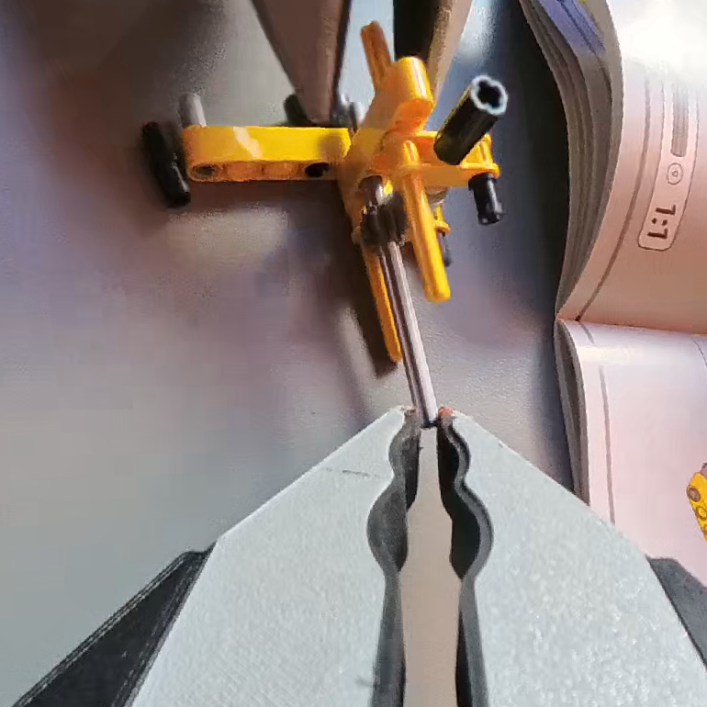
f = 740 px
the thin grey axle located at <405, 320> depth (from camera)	0.15 m
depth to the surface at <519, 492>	0.10 m
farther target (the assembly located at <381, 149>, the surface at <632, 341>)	the surface at <632, 341>
